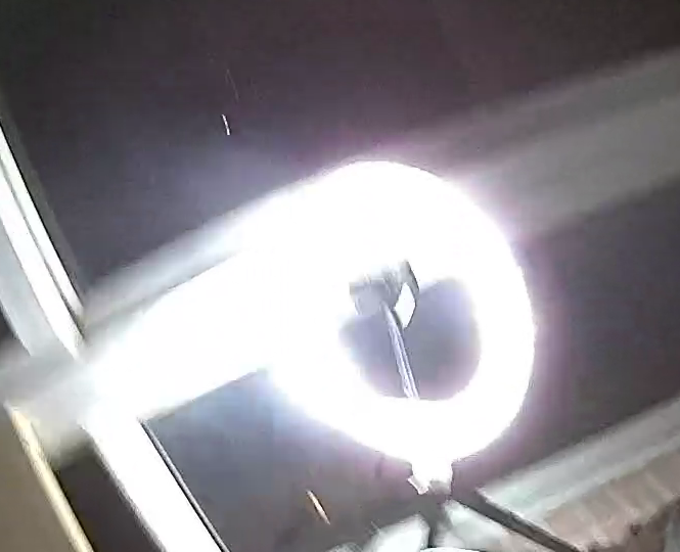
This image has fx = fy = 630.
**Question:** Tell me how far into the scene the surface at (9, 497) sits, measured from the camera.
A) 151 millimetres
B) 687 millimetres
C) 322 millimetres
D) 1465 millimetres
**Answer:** B) 687 millimetres

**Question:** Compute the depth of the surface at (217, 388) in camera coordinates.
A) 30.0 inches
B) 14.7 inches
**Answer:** A) 30.0 inches

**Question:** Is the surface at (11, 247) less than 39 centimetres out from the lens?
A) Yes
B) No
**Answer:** B) No

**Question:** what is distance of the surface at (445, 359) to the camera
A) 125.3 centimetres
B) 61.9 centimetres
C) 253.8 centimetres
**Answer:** B) 61.9 centimetres

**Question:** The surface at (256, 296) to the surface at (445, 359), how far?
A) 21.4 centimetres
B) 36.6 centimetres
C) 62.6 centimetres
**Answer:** A) 21.4 centimetres

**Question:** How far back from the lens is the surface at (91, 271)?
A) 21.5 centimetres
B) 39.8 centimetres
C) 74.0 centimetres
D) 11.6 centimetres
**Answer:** C) 74.0 centimetres

